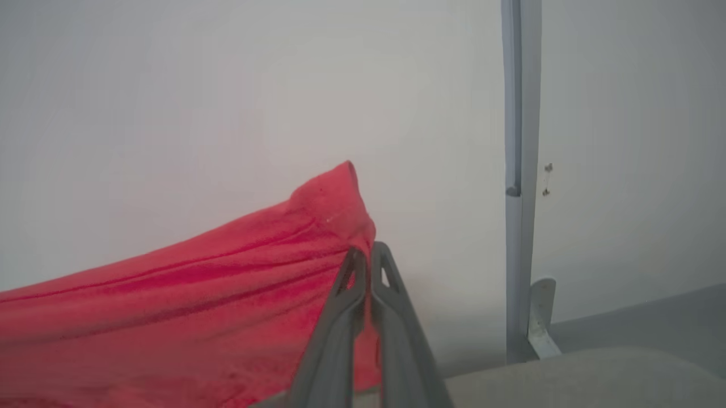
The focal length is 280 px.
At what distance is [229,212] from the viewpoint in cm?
31.2

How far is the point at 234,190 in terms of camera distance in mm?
304

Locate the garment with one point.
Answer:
[186,295]

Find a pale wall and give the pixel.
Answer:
[169,85]

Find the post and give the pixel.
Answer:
(519, 113)

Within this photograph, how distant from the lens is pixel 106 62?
251 millimetres
